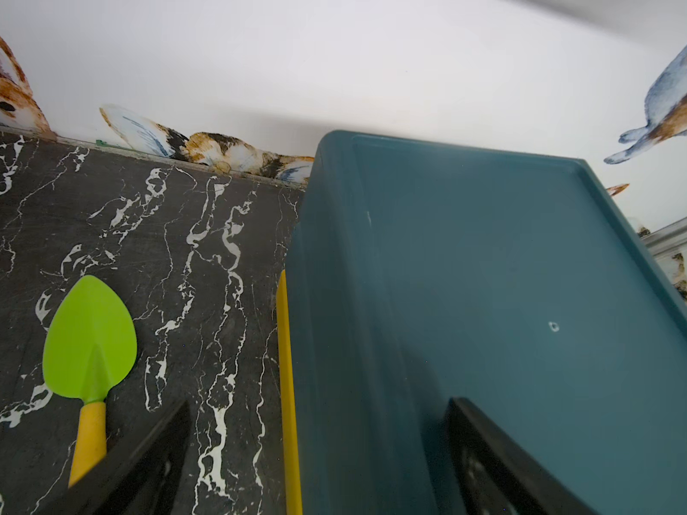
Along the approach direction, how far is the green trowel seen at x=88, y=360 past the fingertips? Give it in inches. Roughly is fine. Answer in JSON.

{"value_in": 5}

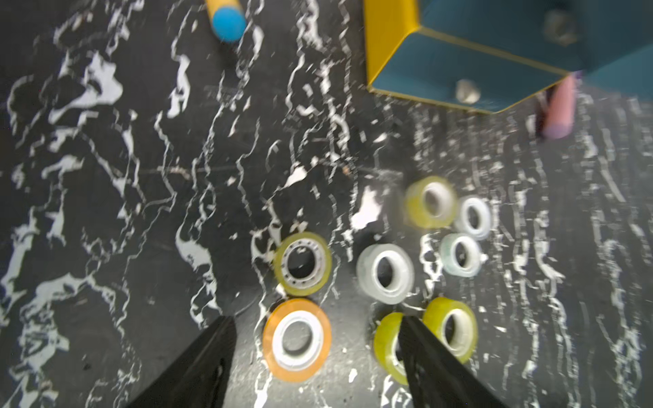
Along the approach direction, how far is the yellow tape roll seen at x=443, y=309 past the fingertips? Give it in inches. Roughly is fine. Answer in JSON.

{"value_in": 3}

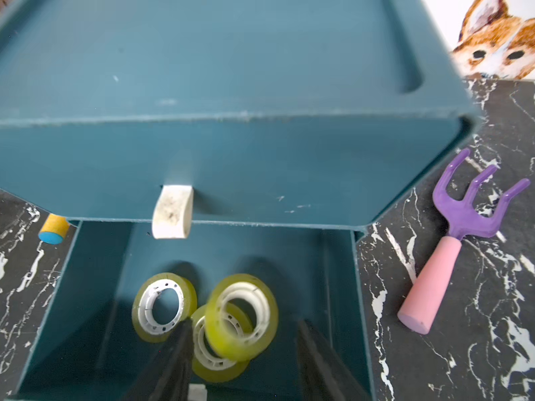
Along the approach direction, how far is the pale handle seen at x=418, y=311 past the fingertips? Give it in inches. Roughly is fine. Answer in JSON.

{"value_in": 3}

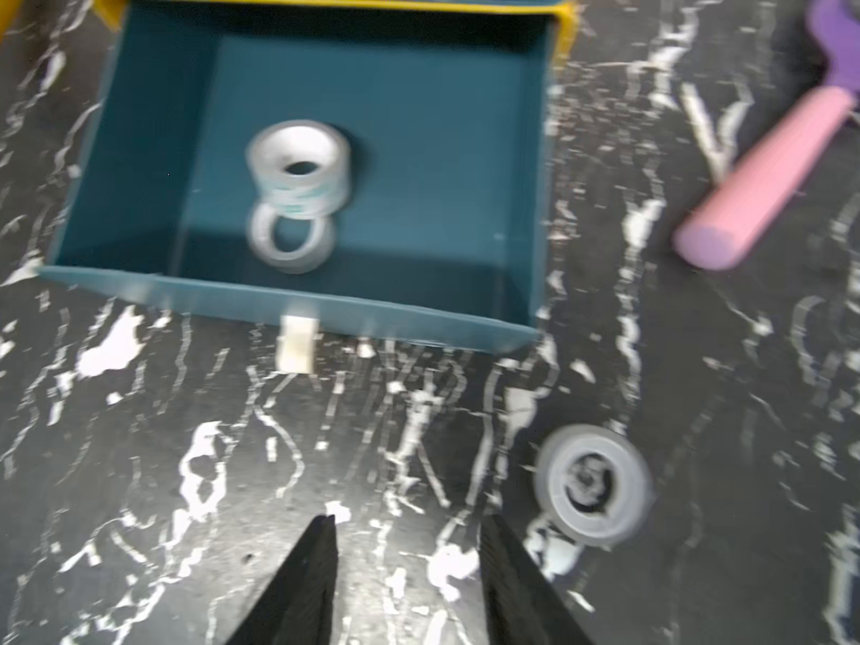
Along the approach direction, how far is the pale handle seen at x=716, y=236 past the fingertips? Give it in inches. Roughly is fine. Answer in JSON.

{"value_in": 4}

